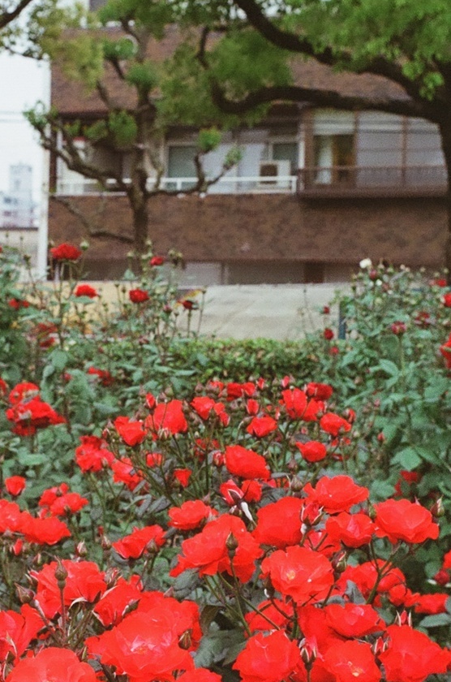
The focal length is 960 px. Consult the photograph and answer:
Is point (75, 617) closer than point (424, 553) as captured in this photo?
Yes

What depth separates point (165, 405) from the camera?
231 cm

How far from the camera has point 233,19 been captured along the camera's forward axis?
12463 millimetres

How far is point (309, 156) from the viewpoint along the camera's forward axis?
22534 mm

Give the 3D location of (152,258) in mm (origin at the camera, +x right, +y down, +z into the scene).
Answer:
(-353, -396, 4704)

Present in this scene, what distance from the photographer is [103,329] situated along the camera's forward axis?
15.2 ft

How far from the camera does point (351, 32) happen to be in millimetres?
9479

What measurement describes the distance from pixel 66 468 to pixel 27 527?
190cm

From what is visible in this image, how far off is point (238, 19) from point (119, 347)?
356 inches

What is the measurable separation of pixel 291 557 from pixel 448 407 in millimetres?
2260

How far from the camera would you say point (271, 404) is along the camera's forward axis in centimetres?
284

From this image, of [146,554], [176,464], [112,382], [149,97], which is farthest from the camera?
[149,97]

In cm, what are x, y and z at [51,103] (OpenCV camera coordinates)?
(-407, -552, 2293)

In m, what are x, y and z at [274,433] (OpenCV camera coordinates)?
(0.13, 0.24, 2.48)

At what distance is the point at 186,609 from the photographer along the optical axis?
3.94 feet

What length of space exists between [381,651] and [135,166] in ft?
48.5

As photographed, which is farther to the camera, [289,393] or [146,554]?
[289,393]

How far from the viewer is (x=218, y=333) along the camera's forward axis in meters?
11.8

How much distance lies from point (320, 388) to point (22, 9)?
500 inches

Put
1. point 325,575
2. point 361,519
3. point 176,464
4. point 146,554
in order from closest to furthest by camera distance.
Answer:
point 325,575 → point 361,519 → point 146,554 → point 176,464

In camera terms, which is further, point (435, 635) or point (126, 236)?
point (126, 236)

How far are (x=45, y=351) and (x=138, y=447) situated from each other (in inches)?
101

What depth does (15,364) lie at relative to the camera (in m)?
4.53
